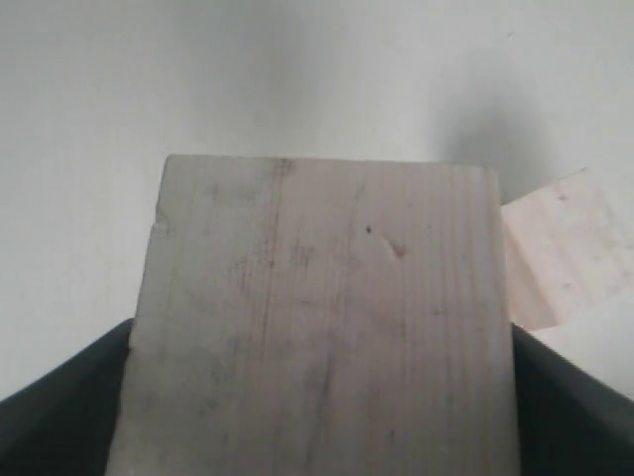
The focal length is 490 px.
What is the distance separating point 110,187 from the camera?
0.280 m

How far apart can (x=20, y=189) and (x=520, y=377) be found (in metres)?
0.273

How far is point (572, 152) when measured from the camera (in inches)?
13.06

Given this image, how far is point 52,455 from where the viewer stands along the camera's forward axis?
75 mm

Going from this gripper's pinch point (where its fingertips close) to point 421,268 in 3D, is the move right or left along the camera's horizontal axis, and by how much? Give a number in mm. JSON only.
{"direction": "right", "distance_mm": 21}

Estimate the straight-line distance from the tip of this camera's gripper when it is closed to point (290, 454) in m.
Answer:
0.030

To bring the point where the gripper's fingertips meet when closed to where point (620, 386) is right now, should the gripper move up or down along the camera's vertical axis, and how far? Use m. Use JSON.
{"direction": "down", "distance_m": 0.065}

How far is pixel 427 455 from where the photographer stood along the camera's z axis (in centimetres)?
9.3

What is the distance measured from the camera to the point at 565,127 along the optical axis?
0.336 meters

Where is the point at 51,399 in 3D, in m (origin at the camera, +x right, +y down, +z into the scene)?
(-0.043, 0.029, 0.080)

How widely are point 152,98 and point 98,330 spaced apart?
0.456ft

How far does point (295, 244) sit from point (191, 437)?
0.043 m

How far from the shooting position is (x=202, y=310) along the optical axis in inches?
4.00

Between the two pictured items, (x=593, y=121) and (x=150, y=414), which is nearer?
(x=150, y=414)

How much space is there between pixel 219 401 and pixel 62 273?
0.669ft

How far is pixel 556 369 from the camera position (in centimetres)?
9.2

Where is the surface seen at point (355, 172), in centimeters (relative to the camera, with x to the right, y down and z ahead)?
(0.9, -1.1, 11.1)

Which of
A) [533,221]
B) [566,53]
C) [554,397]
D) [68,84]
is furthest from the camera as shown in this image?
[566,53]

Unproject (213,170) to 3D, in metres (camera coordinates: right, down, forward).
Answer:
(-0.024, -0.011, 0.113)

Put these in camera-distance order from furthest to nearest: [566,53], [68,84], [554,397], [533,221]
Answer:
[566,53], [68,84], [533,221], [554,397]

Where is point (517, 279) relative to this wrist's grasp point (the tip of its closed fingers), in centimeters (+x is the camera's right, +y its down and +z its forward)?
(9.9, -0.4, 12.4)

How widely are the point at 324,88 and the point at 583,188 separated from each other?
0.163 meters

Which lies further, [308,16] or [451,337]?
[308,16]

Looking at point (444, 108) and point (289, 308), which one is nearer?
point (289, 308)

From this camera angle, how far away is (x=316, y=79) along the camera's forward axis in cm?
32.0

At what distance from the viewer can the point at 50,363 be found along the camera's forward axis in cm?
25.0

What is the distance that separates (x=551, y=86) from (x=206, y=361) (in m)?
0.331
